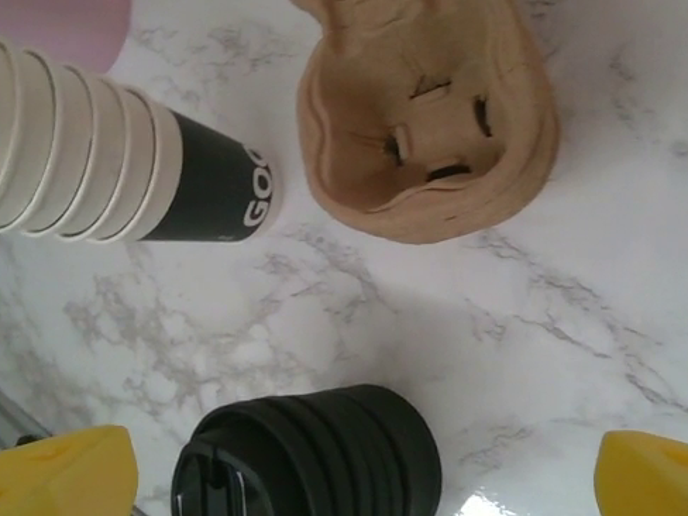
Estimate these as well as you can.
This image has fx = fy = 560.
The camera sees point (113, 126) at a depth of 0.26m.
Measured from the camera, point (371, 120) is 0.27m away.
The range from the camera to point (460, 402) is 0.29m.
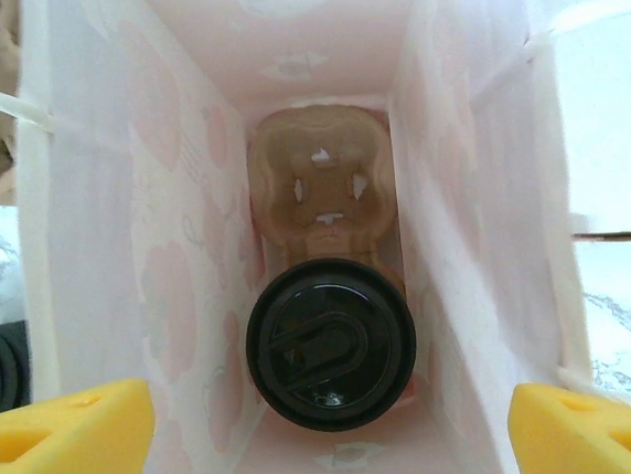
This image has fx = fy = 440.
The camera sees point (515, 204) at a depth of 0.12m.
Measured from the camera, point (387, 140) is 0.31m away.
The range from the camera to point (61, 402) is 0.08m.
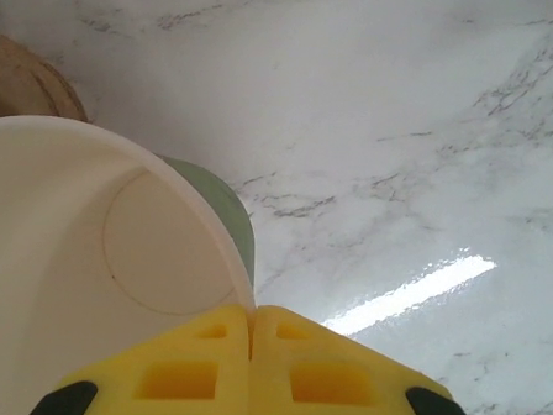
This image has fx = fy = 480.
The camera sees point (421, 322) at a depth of 0.25m.
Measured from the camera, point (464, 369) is 0.25m away.
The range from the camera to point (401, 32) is 0.22m.
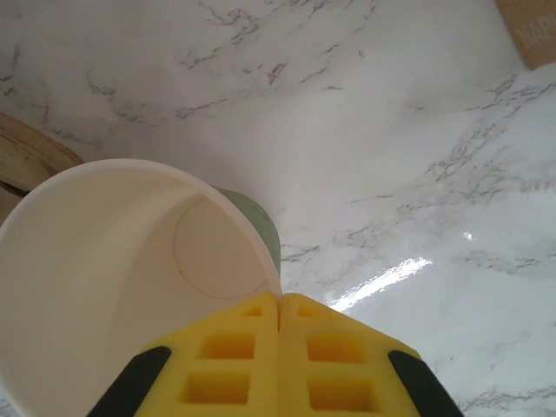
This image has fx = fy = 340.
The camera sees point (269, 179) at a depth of 0.20m.
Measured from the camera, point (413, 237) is 0.21m away.
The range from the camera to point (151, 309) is 0.16m.
